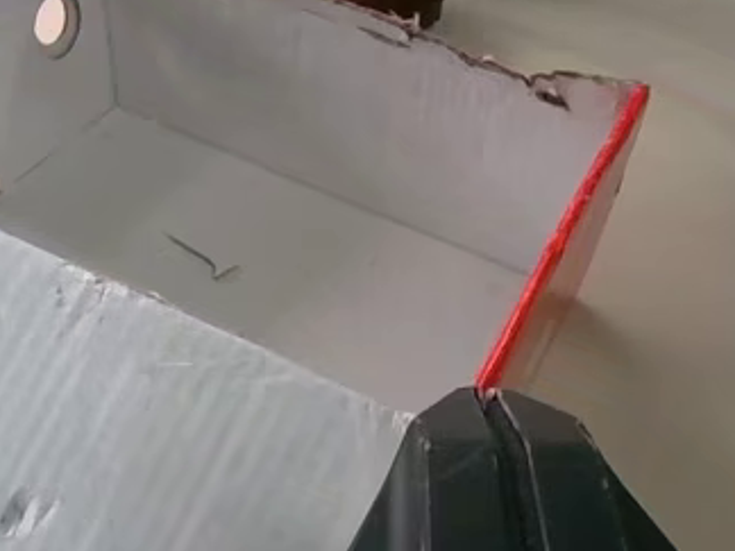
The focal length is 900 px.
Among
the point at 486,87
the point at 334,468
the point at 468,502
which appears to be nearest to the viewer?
the point at 468,502

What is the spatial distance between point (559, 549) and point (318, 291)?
0.219 metres

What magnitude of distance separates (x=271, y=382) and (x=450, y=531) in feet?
0.163

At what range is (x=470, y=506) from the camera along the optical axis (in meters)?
0.067

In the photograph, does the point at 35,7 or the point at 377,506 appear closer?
the point at 377,506

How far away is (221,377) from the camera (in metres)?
0.110

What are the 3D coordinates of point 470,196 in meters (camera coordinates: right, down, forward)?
(0.032, -0.024, 0.283)

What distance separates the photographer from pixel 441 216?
0.963 feet

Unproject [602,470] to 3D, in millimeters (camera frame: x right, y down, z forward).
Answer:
(20, 17, 74)

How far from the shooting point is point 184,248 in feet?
0.947

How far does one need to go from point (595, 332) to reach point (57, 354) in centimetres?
20.0

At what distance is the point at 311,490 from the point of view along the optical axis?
0.335 feet

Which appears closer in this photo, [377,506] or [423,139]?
[377,506]

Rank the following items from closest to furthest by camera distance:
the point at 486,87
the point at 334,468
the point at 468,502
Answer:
the point at 468,502
the point at 334,468
the point at 486,87

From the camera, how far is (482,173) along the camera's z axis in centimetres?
27.6

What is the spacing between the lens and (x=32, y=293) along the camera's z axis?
0.382ft

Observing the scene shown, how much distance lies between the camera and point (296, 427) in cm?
10.7

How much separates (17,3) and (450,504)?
9.91 inches

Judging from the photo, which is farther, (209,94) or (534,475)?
(209,94)

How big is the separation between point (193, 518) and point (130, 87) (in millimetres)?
243

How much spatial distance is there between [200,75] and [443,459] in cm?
25.4

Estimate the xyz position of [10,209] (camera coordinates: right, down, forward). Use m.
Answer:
(-0.108, -0.019, 0.281)

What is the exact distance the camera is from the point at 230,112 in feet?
1.017
